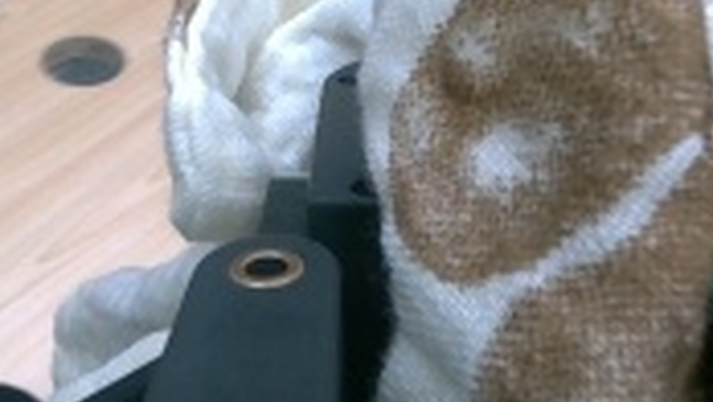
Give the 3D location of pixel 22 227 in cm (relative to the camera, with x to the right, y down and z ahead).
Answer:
(-16.9, 1.3, 46.2)

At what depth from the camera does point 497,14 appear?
0.247 ft

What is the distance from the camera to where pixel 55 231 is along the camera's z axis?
1.516 ft

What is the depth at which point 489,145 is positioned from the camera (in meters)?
0.076

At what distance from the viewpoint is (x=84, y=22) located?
57.8cm

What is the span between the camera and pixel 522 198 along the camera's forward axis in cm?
7.5

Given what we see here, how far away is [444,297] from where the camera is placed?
76 millimetres

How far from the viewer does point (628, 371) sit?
2.76 inches

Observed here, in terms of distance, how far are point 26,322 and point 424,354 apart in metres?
0.383

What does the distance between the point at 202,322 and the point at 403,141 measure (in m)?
0.024

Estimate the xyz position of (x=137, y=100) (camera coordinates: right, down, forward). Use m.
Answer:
(-0.131, -0.061, 0.536)

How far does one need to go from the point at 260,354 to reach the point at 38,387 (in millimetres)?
368

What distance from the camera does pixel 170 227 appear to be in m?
0.476

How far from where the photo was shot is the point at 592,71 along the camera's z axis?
2.80 inches

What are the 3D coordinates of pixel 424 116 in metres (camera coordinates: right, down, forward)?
(0.006, -0.008, 0.079)
